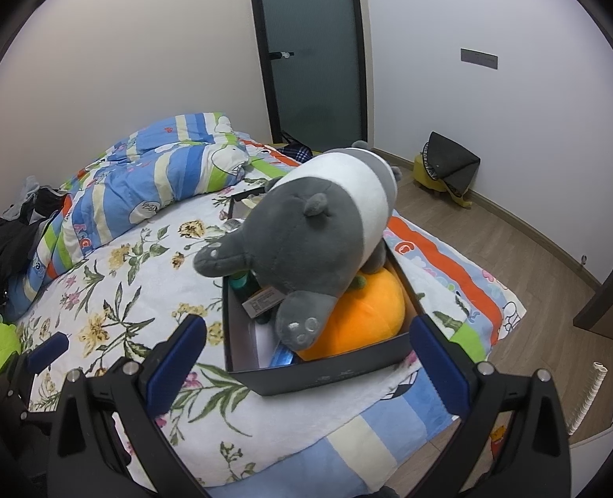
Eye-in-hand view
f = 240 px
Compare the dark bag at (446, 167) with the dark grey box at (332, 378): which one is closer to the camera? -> Between the dark bag at (446, 167) and the dark grey box at (332, 378), the one more in the foreground is the dark grey box.
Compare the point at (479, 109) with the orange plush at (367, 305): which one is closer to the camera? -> Between the point at (479, 109) and the orange plush at (367, 305), the one more in the foreground is the orange plush at (367, 305).
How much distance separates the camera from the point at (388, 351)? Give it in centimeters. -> The range from the camera to the point at (388, 351) is 22.9 cm.
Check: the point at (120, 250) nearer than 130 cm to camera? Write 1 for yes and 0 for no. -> 1
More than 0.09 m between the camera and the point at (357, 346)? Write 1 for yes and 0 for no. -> 1
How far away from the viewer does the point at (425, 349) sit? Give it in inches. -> The range from the camera to the point at (425, 349) is 3.5 in.
